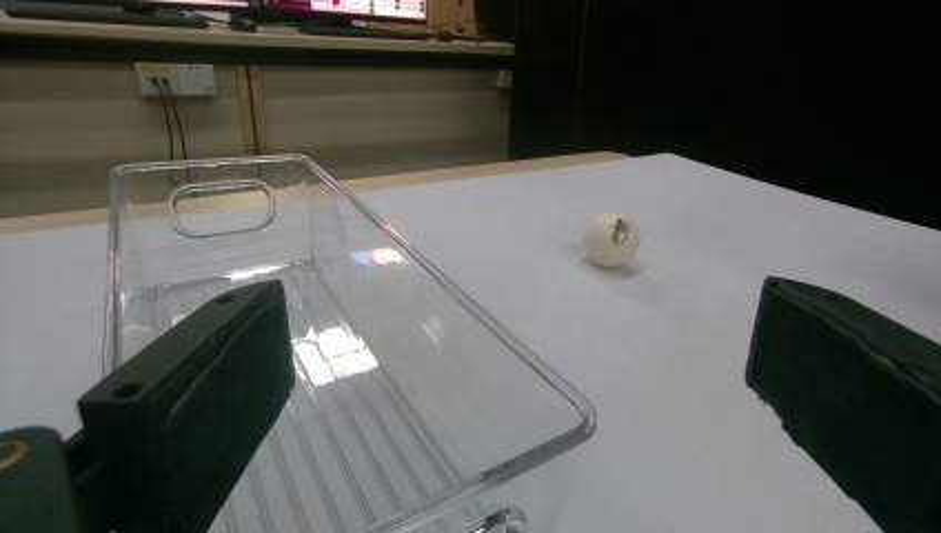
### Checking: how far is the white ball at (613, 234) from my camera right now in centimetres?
approximately 33.3 centimetres

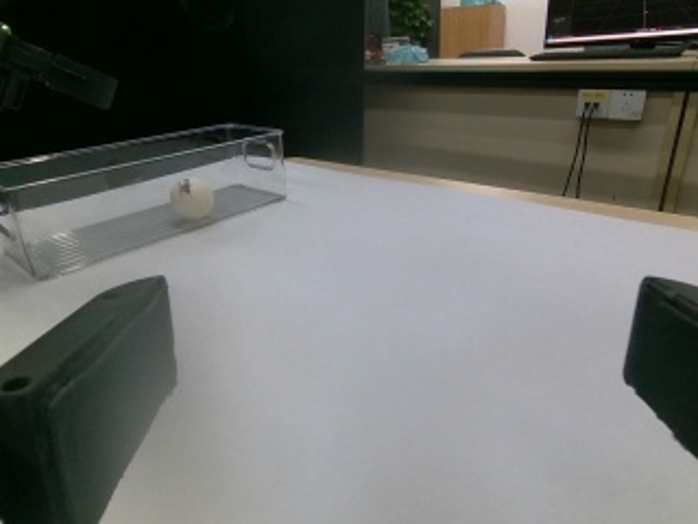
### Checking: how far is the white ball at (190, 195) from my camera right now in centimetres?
approximately 42.3 centimetres

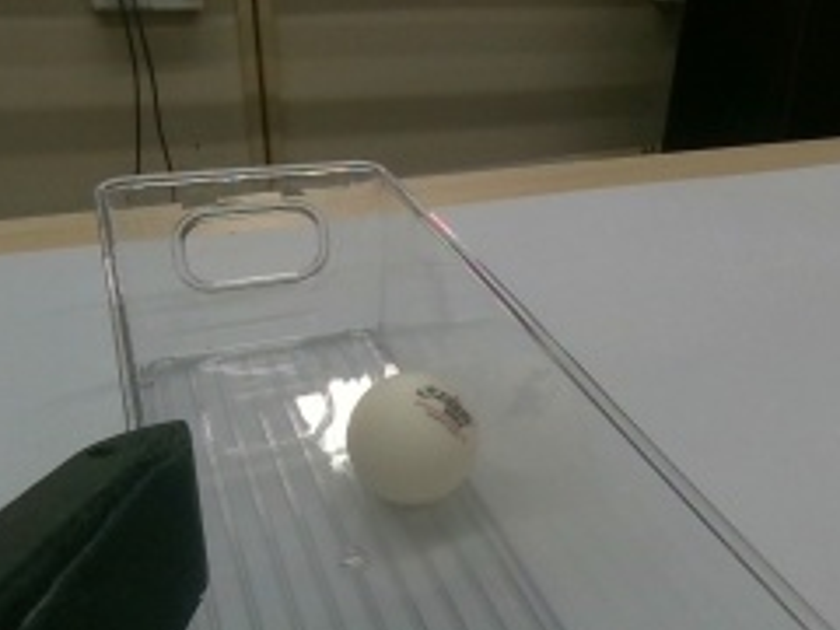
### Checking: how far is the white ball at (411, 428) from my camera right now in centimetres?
approximately 21.9 centimetres

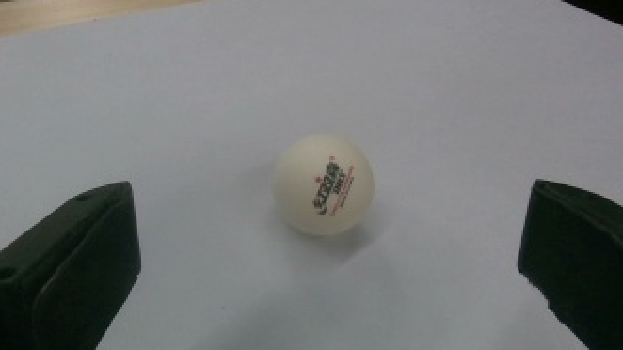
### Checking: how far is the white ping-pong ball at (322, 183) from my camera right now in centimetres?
approximately 14.3 centimetres

